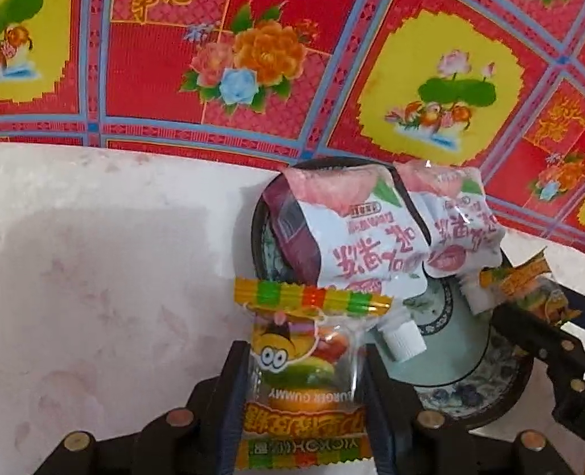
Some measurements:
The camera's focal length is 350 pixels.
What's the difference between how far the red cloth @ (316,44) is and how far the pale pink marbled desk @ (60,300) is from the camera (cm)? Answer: 5.4 cm
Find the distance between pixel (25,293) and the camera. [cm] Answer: 11.6 cm
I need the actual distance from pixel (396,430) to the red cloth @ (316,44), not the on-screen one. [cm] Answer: 18.6 cm
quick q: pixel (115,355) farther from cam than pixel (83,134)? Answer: No
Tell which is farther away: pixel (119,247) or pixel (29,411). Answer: Pixel (119,247)
